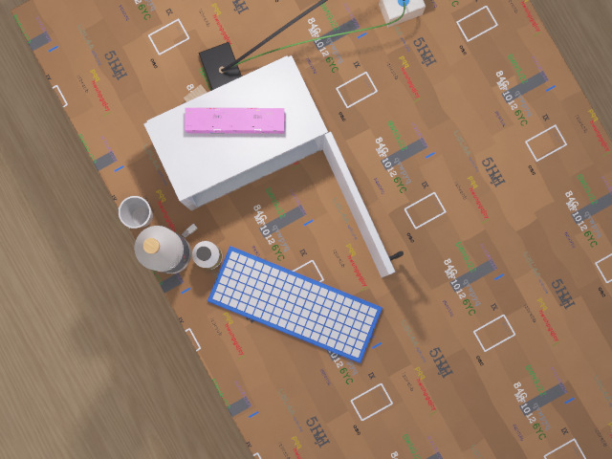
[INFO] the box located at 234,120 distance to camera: 2.14 meters
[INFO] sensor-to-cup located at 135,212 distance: 2.38 meters
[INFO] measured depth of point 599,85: 3.03 meters
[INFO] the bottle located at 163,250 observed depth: 2.10 meters
